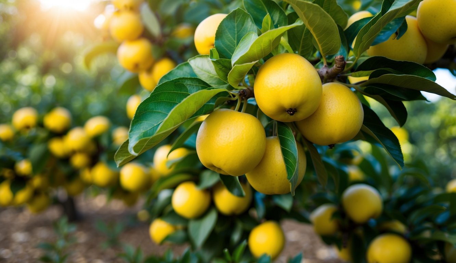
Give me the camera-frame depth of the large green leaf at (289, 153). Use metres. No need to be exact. 0.37 metres.
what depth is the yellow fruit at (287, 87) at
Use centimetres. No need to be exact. 34 centimetres.
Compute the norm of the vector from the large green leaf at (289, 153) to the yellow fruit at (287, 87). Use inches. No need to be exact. 3 inches.
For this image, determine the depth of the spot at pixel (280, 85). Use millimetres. 344 millimetres.
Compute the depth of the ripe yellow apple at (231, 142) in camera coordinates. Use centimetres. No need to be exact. 36 centimetres.
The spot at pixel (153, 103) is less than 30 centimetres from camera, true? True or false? False.
